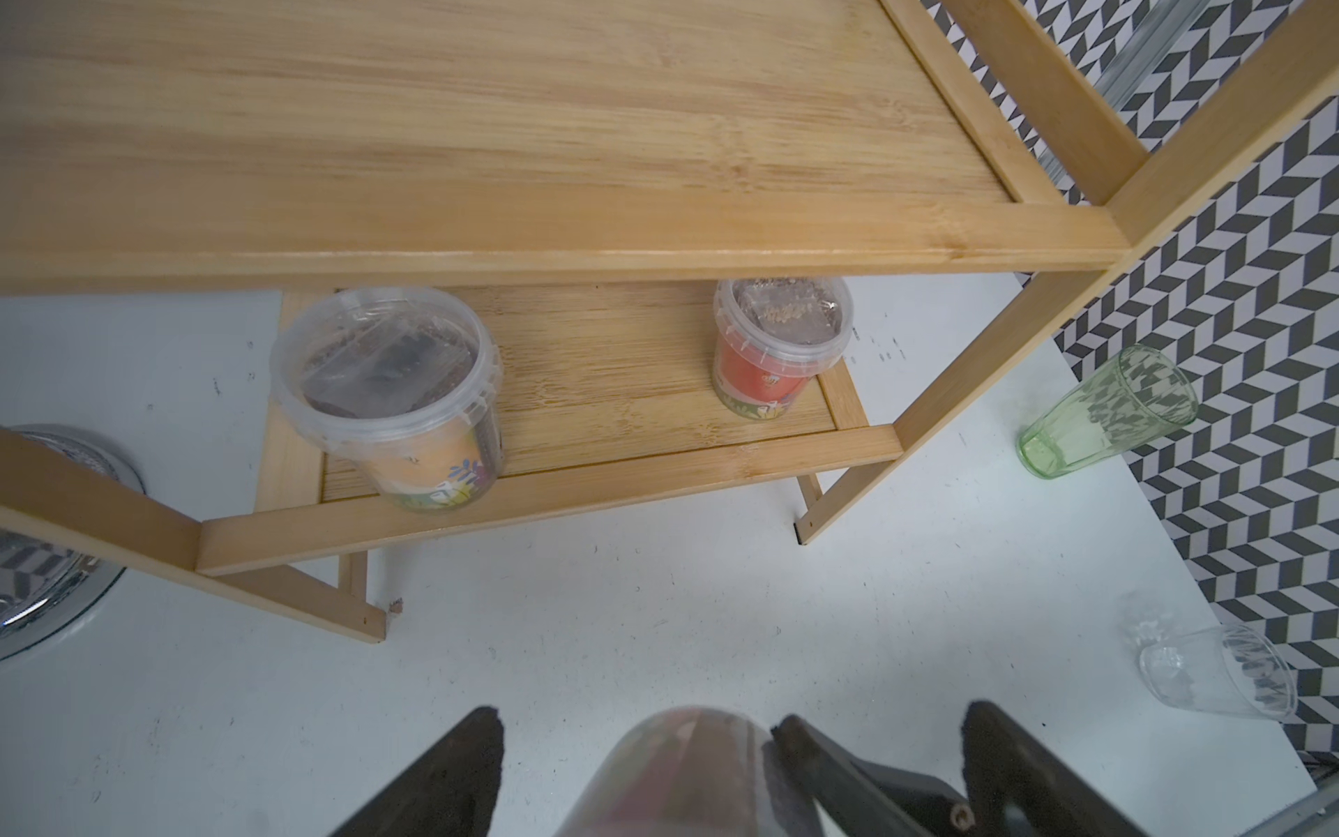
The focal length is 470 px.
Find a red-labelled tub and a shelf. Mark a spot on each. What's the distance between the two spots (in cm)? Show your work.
Red-labelled tub: pixel (778, 340), depth ≈ 22.2 cm
Shelf: pixel (505, 109), depth ≈ 12.7 cm
Difference in the image plane ≈ 9.7 cm
Depth difference = 22.2 − 12.7 = 9.5 cm
Straight-line distance = √(difference in the image plane² + depth difference²) = √(9.7² + 9.5²) = 13.6 cm
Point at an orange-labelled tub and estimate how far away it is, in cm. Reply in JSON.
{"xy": [404, 407], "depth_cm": 16.2}
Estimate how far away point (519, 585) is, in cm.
36.9
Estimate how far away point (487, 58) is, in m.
0.135
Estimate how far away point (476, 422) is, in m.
0.178
